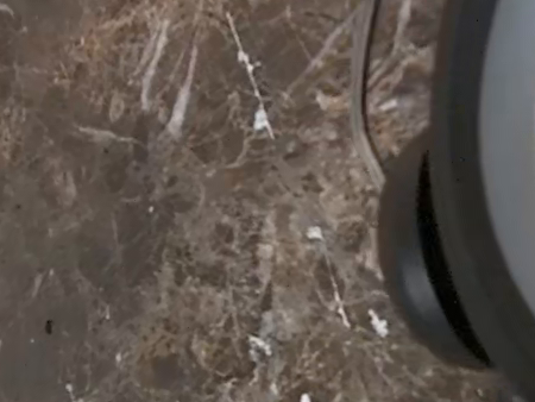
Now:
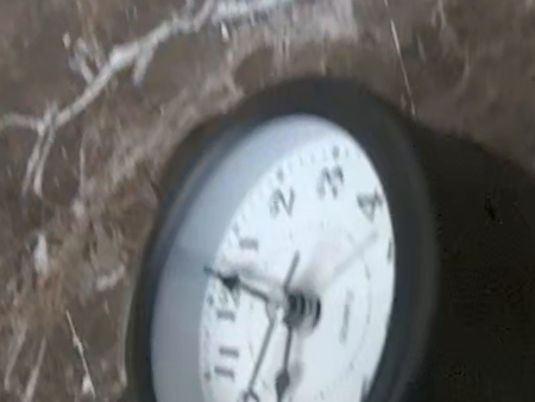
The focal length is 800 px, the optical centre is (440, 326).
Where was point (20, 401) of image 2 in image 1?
[165, 128]
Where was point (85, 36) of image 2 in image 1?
out of view
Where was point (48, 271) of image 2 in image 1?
out of view
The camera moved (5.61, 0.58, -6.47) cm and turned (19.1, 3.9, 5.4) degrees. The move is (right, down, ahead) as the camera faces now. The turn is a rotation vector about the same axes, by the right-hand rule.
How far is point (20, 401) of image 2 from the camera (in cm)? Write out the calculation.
Same point in image 1: (165, 128)
Lens distortion: small, but non-square pixels can throw off triangulation
Estimated depth ≈ 28.0 cm
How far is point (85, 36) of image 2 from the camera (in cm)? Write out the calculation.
Same point in image 1: out of view, so can't triangulate
Estimated depth ≈ 29.2 cm
